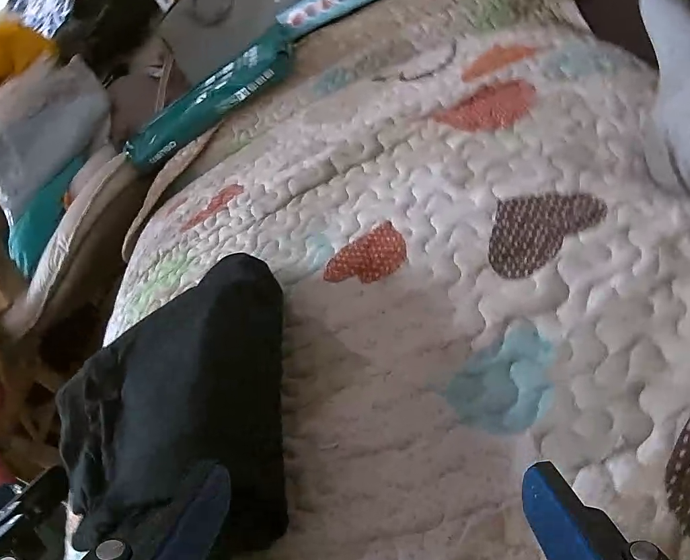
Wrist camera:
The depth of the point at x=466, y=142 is 30.9 cm.
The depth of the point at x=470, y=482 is 15.0 cm.
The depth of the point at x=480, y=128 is 31.0 cm.
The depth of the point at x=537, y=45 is 36.8 cm.
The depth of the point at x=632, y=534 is 9.7 cm.
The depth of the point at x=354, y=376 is 22.2 cm.
